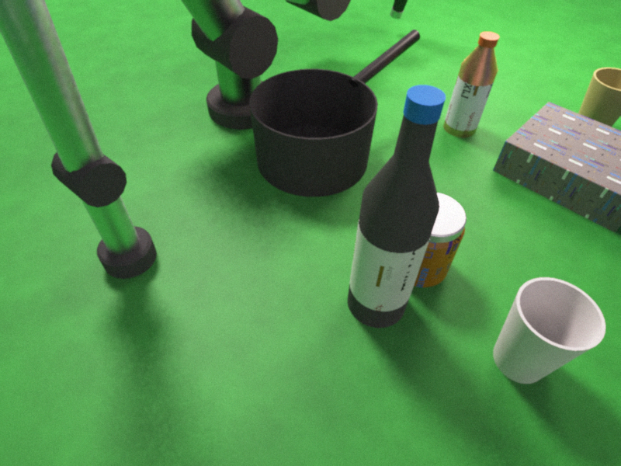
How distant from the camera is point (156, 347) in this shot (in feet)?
1.69

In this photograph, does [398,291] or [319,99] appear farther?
[319,99]

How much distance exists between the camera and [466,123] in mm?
778

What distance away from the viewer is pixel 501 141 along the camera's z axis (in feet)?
2.61

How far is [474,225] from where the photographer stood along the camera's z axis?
2.149ft

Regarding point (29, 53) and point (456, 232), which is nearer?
point (29, 53)

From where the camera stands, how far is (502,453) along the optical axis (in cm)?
44.3

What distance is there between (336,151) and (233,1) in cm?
28.8

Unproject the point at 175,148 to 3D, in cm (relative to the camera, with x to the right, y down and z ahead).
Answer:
(-24.3, -15.1, 76.8)

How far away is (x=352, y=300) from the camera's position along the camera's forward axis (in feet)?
1.75

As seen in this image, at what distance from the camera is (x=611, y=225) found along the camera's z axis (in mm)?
647

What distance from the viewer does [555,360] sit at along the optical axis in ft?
1.40

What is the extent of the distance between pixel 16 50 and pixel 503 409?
23.17 inches

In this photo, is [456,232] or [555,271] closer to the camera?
[456,232]

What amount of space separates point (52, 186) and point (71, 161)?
0.30m

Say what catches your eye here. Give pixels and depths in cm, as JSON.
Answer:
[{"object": "cup", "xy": [603, 96], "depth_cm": 75.4}, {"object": "bottle", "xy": [473, 88], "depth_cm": 72.9}]

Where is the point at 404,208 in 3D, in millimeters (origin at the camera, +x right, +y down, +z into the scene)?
(86, -22, 389)

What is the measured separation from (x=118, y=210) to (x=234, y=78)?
35.8 cm
